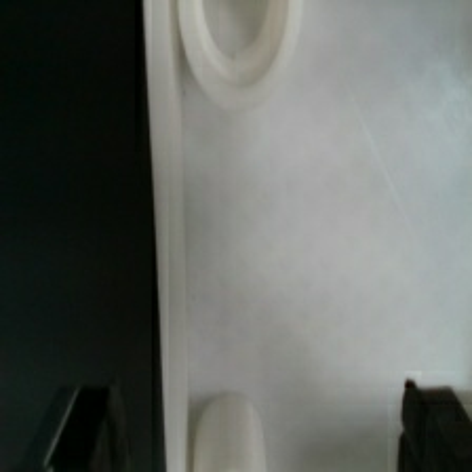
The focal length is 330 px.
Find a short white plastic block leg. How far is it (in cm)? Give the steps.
Pixel: (230, 439)
Edges: (197, 433), (262, 433)
Apparent size = 262 − 197 = 65 px
Physical size ≈ 3.0 cm
Depth = focal length × physical size ÷ apparent size = 330 × 3.0 ÷ 65 = 15.2 cm
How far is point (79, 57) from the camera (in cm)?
11.7
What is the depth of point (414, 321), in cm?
15.1
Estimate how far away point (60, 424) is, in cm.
7.1
